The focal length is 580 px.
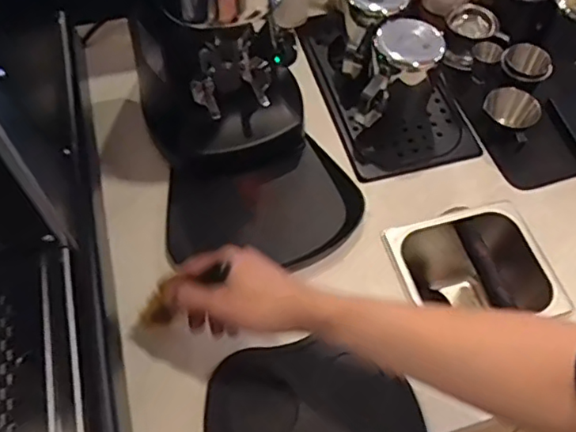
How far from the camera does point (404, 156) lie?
2.459 ft

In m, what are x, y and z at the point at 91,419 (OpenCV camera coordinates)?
(-0.148, 0.154, 0.450)

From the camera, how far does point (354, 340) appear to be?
17.99 inches

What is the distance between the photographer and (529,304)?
64.6cm

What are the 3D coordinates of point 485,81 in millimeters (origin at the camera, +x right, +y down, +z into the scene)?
(271, -184, 782)

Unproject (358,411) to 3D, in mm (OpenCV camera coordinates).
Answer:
(69, 190, 560)

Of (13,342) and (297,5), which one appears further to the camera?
(297,5)

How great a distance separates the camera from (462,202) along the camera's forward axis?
0.709m

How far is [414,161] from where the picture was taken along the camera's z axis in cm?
74.4

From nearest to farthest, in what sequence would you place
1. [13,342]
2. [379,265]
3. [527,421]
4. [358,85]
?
[527,421]
[13,342]
[379,265]
[358,85]

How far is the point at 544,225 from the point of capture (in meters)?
0.671

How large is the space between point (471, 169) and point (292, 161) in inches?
9.05

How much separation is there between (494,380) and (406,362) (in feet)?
0.213

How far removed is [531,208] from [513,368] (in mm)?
332

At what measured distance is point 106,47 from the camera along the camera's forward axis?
2.825ft

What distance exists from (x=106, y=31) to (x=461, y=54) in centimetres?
52.0

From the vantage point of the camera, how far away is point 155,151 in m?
0.766

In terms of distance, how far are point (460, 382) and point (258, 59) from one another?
403 millimetres

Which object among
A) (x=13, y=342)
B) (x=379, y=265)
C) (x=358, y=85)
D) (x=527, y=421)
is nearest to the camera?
(x=527, y=421)

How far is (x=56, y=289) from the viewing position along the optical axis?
1.646 feet

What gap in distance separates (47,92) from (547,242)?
58.6 centimetres

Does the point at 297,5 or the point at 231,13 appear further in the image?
the point at 297,5
